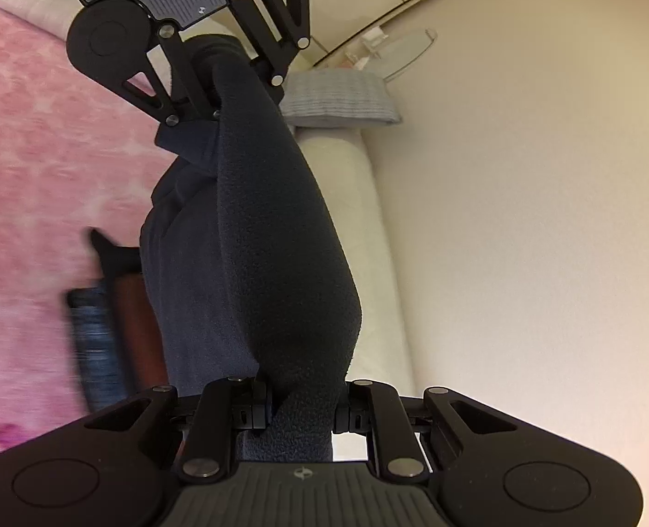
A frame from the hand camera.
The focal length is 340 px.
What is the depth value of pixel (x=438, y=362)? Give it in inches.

33.0 inches

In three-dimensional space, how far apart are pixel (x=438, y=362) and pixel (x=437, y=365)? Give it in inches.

0.4 inches

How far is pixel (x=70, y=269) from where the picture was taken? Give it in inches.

17.4 inches

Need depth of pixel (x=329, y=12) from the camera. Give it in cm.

177.3 centimeters

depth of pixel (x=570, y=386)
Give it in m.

0.583 meters

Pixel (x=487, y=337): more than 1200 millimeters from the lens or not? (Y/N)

N

